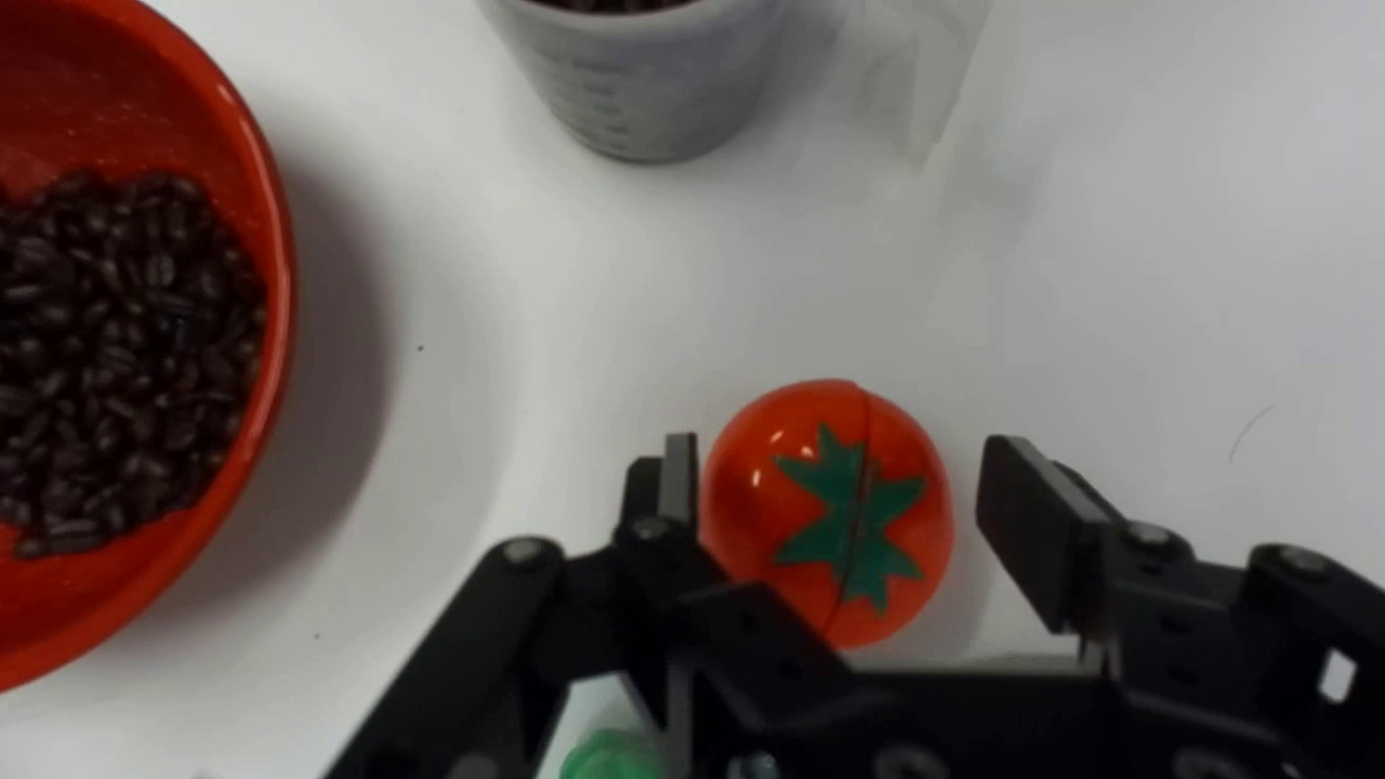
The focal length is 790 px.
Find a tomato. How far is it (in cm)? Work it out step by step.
Location: (829, 509)
Endpoints: (725, 427), (942, 580)
Apparent size = √((942 − 725)² + (580 − 427)²) = 266 px
True size ≈ 5.8 cm
Depth = focal length × true size / apparent size = 790 × 5.8 / 266 = 17.2 cm
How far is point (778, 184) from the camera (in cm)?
22.0
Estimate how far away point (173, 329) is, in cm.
21.7
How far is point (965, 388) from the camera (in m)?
0.21
